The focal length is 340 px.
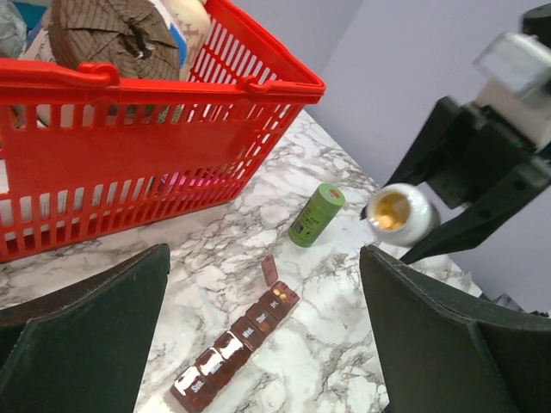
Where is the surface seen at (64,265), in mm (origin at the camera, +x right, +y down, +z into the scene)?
(-241, 62, 376)

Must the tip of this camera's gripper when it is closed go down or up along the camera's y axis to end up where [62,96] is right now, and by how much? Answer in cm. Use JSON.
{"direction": "up", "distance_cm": 9.6}

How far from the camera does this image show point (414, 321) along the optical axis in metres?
0.090

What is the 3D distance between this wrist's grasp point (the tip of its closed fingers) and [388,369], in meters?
0.067

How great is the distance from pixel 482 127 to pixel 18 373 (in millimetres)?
292

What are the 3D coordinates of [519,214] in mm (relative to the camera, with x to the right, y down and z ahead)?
(514, 9, 709)

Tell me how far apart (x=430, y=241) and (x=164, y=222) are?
355mm

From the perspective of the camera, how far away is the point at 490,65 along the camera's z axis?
20.9 cm

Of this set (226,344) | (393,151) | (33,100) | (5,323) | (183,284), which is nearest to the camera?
(5,323)

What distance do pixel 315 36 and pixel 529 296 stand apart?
79.3 cm

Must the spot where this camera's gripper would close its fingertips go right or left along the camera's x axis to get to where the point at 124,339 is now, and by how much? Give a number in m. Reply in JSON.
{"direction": "left", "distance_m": 0.043}

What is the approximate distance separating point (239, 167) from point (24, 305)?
16.46 inches

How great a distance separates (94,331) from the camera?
9.0cm

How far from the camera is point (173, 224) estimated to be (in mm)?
488

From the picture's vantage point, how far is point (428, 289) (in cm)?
9.2

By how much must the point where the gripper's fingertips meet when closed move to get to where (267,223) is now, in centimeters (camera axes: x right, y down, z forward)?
(-1.2, 0.3, 43.1)

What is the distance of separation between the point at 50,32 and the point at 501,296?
0.913m

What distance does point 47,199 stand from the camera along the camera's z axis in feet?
1.023

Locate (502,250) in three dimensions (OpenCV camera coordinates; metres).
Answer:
(0.501, 0.090, 0.744)

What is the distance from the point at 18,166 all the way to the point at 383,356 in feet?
0.963

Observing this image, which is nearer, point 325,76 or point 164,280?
point 164,280

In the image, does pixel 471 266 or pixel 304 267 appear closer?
pixel 304 267

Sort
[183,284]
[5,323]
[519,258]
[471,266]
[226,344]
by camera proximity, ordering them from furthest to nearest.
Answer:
[471,266] > [519,258] > [183,284] > [226,344] > [5,323]

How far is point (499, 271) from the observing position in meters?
0.758

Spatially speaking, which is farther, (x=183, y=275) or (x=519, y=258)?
(x=519, y=258)

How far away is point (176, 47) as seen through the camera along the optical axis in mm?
329

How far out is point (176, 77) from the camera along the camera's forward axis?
319 millimetres
